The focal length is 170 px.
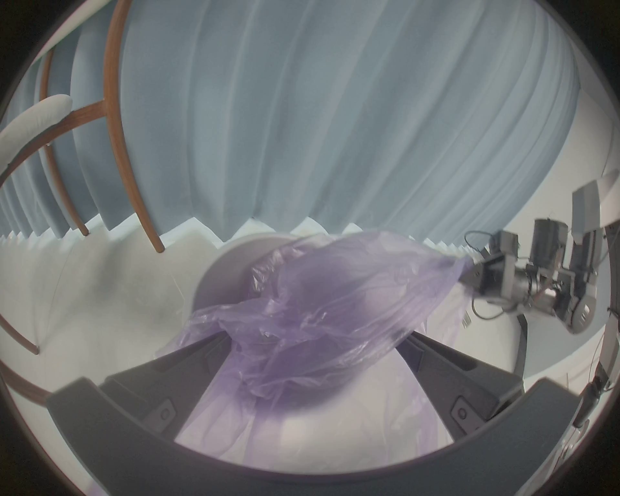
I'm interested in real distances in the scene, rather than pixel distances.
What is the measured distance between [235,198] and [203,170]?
3.95 inches

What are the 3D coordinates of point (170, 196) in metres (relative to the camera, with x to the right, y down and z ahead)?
(-0.364, -0.136, 0.347)

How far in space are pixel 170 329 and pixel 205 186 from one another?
1.129 feet

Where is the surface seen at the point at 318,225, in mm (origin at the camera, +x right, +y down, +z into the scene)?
(35, -89, 644)

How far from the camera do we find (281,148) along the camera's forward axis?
1.185ft

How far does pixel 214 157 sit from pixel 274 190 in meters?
0.186

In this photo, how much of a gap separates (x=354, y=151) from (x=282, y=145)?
208mm

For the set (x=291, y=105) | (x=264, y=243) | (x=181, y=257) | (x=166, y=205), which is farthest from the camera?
(x=181, y=257)

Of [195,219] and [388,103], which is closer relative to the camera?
[388,103]

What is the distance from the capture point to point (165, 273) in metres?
0.355

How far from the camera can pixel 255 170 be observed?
40.1 centimetres

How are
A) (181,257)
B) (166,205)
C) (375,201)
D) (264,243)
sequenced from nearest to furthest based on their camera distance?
(264,243), (166,205), (181,257), (375,201)

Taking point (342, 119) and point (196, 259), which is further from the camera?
point (196, 259)

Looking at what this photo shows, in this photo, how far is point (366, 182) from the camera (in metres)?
0.449

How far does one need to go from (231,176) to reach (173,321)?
354 mm

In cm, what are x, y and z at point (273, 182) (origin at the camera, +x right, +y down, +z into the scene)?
(-9.8, -17.9, 42.8)

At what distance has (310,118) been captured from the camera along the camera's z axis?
290mm

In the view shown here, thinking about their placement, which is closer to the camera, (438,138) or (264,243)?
(264,243)

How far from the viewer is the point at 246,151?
32.3cm

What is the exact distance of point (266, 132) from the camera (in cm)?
34.5

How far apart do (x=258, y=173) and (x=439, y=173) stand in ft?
2.221

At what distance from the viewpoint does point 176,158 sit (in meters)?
0.303

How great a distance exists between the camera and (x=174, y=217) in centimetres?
39.8
